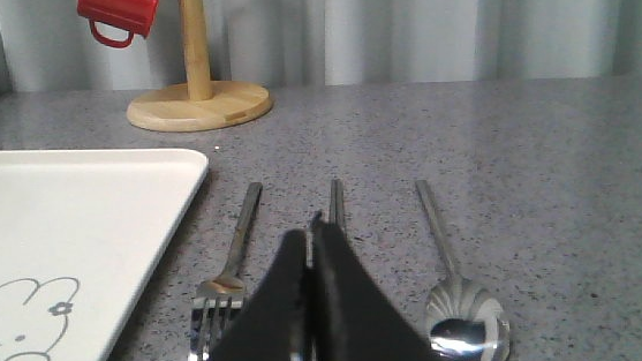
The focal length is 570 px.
In the direction the gripper is pointing, would moving 500 millimeters leave the fingertips short of the thin shiny metal handle at (428, 202)? Write 1 for yes and 0 for no.
=> 0
Which of these two is farther away from the gripper's fingertips: the spoon at (466, 325) or the white plate at (54, 237)?
=> white plate
which direction does the fork at (220, 294) need to be dragged to reach the white plate at (54, 237), right or left?
=> left
Should the gripper move right or left so that it ends up closer to the thin shiny metal handle at (428, 202)?
=> right
